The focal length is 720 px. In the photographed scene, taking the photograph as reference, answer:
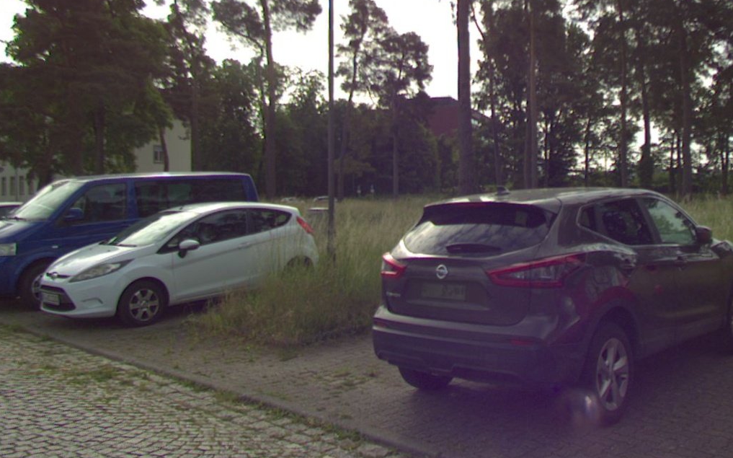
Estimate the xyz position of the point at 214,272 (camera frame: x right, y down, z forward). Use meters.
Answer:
(-2.03, 0.56, 10.04)

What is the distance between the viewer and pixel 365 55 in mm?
72325

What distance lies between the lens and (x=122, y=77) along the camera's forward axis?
34.1m

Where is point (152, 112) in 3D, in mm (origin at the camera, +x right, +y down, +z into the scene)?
(-13973, -7530, 48669)

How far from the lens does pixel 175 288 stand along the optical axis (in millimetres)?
9646

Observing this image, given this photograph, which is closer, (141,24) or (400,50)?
(141,24)

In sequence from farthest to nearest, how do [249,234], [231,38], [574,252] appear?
1. [231,38]
2. [249,234]
3. [574,252]

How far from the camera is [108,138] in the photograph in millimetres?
45807

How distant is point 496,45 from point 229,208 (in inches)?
1650

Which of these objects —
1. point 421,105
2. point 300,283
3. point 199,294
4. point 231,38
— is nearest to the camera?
point 300,283

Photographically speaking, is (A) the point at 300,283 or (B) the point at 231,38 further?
(B) the point at 231,38

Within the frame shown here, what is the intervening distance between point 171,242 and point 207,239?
5.14 feet

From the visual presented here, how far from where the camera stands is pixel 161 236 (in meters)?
9.66

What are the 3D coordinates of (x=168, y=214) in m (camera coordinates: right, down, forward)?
(-2.83, -0.22, 10.74)

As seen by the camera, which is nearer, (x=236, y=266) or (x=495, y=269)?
(x=495, y=269)

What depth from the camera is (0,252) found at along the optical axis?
1080 cm

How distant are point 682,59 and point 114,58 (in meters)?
35.4

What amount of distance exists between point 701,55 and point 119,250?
150 feet

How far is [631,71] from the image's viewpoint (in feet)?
187

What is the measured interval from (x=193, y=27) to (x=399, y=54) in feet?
62.2

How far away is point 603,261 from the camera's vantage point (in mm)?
4709

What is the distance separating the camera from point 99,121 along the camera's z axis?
156 feet

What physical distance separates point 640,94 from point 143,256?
171 ft
